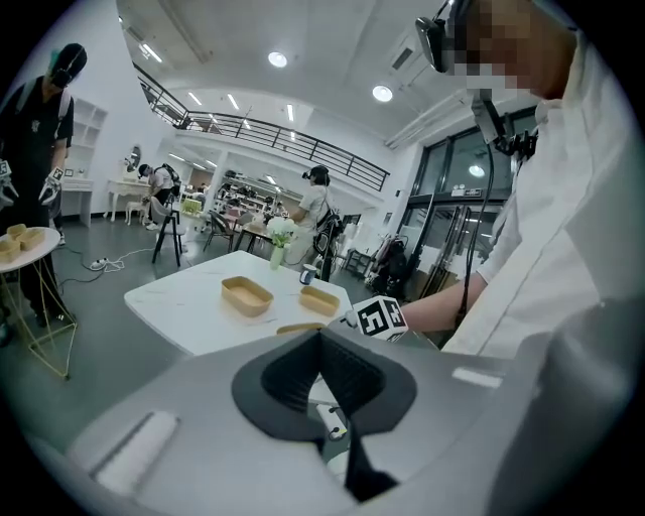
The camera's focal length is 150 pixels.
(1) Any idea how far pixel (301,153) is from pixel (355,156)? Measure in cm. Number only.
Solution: 166.3
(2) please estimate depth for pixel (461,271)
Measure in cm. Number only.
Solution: 201.0
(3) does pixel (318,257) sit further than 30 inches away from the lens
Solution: yes
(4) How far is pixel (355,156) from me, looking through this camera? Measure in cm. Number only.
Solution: 422.3
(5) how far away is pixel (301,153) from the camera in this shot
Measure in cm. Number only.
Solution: 413.0
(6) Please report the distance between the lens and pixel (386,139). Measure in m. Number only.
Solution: 4.162
